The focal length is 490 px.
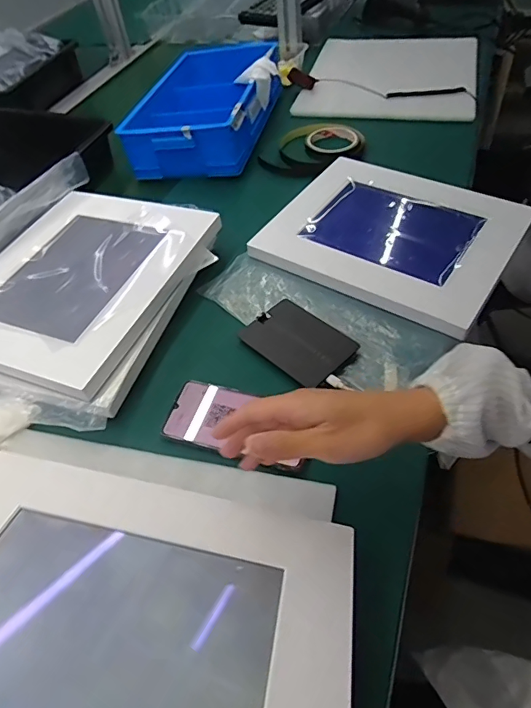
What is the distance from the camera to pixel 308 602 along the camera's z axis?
1.115 ft

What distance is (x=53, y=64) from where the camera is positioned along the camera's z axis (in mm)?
1061

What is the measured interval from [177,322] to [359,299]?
0.221 m

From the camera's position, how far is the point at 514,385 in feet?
1.106

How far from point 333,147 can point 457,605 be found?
3.090 ft

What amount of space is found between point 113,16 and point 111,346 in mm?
963

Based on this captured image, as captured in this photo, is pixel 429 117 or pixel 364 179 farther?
pixel 429 117

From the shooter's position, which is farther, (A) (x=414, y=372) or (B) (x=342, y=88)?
(B) (x=342, y=88)

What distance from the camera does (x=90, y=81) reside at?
113.0 cm

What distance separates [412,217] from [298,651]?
0.527 meters

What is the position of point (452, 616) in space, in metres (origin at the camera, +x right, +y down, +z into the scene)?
(0.390, 0.550, 1.020)

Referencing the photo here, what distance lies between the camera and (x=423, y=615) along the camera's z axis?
1.029 m

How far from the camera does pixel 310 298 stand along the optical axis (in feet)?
1.985

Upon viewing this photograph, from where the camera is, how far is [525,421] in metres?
0.337

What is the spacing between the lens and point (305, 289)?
2.029ft

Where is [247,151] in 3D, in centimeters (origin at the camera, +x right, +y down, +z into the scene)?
(-2.9, -32.2, 77.5)

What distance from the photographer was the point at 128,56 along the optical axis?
116.4 centimetres

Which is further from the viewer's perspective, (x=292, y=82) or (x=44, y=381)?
(x=292, y=82)

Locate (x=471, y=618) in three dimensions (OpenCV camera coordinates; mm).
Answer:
(429, 550, 1013)

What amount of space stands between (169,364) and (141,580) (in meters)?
0.260

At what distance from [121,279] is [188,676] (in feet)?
1.375

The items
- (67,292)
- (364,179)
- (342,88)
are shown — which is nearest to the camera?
(67,292)

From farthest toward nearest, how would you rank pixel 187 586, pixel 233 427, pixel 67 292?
pixel 67 292, pixel 233 427, pixel 187 586
